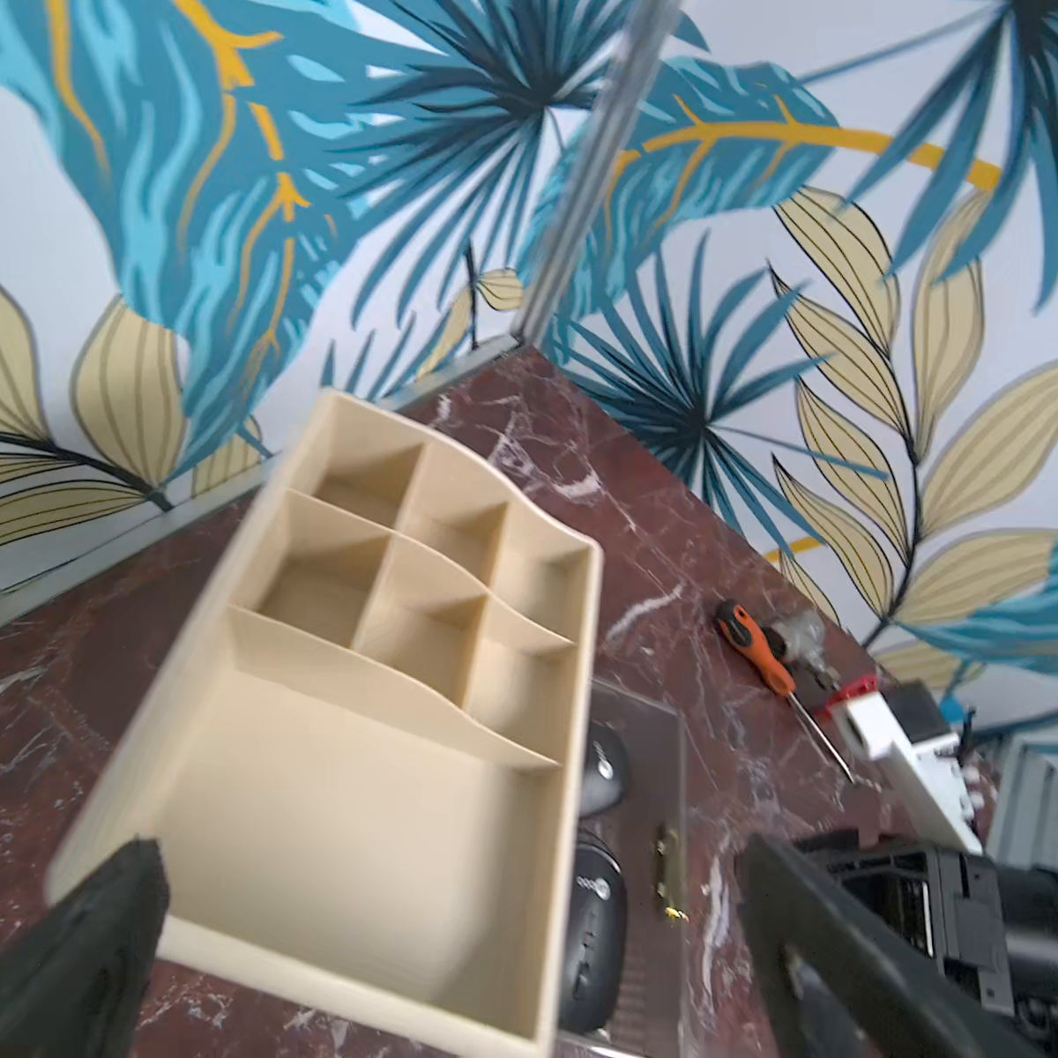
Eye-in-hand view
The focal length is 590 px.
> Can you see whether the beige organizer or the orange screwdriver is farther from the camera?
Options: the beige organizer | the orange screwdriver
the orange screwdriver
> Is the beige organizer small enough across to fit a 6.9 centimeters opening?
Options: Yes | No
No
